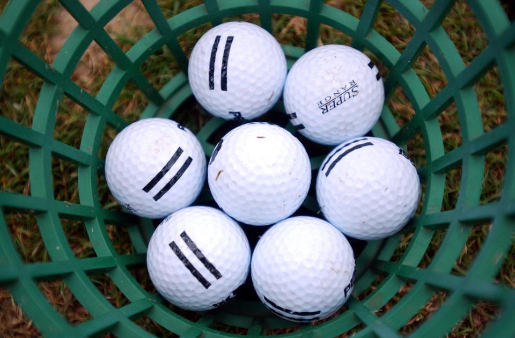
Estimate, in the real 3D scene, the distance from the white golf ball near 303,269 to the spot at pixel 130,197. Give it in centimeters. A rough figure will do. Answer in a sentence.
The white golf ball near 303,269 and the spot at pixel 130,197 are 8 centimetres apart.
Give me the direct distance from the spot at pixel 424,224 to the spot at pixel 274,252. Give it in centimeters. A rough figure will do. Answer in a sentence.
The spot at pixel 424,224 and the spot at pixel 274,252 sit about 6 centimetres from each other.
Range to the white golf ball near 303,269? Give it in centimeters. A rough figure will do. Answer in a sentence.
The white golf ball near 303,269 appears at a camera distance of 27 centimetres.
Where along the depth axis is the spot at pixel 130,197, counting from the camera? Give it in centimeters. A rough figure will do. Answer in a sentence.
The camera is separated from the spot at pixel 130,197 by 29 centimetres.
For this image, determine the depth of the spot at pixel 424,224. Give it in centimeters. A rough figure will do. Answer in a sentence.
From the viewpoint of this photo, the spot at pixel 424,224 is 28 centimetres away.
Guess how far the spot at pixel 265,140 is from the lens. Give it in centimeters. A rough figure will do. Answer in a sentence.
In this image, the depth of the spot at pixel 265,140 is roughly 28 centimetres.
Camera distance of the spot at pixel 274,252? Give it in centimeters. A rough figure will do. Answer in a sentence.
The camera depth at the spot at pixel 274,252 is 28 centimetres.
